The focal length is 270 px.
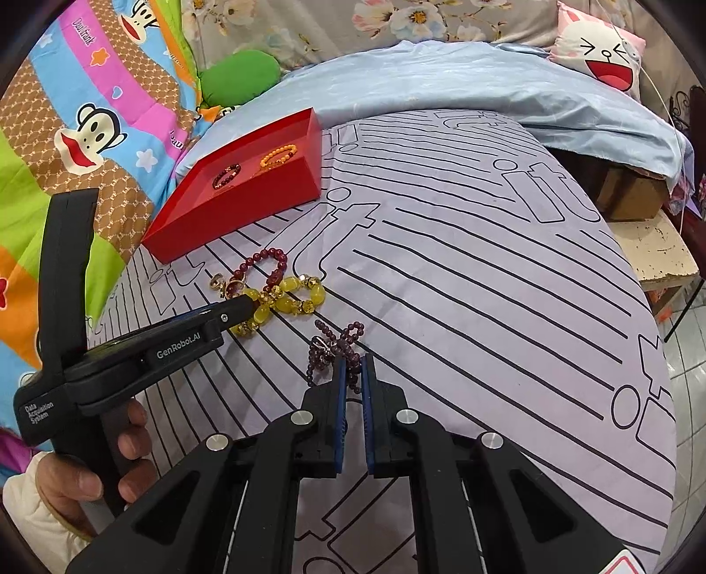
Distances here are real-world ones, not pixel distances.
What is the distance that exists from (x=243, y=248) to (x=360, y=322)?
158 millimetres

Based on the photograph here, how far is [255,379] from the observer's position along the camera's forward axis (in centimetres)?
17.1

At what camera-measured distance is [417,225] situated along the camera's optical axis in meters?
0.206

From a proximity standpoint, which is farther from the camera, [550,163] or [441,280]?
[550,163]

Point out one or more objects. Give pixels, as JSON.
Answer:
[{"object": "purple bead strand", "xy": [336, 345]}]

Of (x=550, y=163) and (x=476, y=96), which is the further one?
(x=476, y=96)

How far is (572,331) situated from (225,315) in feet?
0.716

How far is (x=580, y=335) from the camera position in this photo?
120 mm

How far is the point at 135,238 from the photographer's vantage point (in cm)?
40.1

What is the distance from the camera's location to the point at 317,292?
0.190 m

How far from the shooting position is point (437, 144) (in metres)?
0.278

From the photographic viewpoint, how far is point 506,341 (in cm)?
13.6

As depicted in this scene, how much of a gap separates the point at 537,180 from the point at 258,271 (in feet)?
0.899

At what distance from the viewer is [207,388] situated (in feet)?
0.583

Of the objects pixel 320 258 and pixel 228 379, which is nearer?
pixel 228 379

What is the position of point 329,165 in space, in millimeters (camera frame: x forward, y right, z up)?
(309, -31, 162)

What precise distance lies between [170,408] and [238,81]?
44.57 inches

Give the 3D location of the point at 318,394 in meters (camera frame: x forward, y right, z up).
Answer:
(0.088, -0.012, -0.033)
